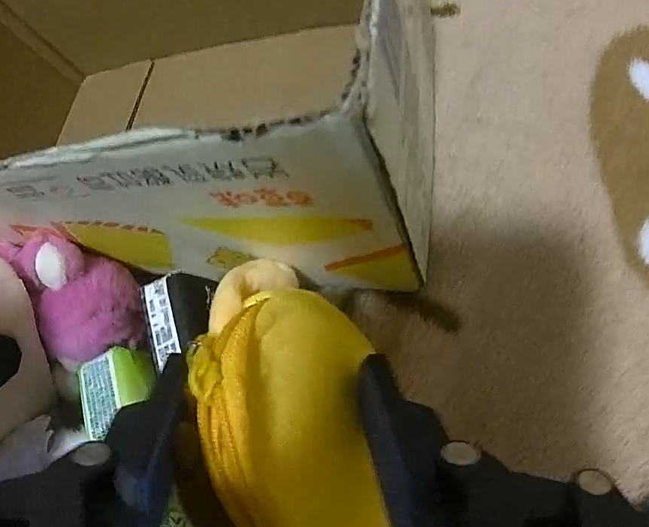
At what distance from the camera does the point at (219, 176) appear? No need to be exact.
Around 10 centimetres.
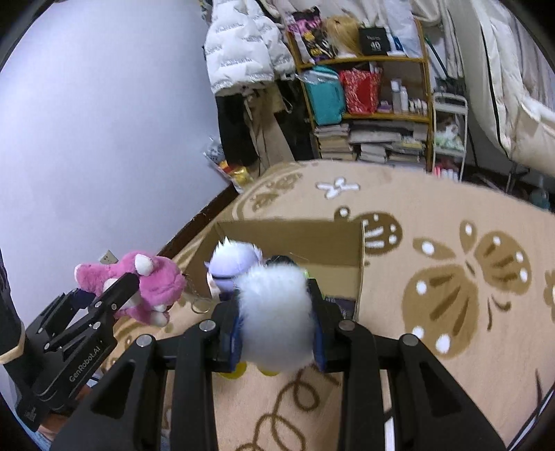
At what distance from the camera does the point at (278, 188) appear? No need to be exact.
Around 62 centimetres.
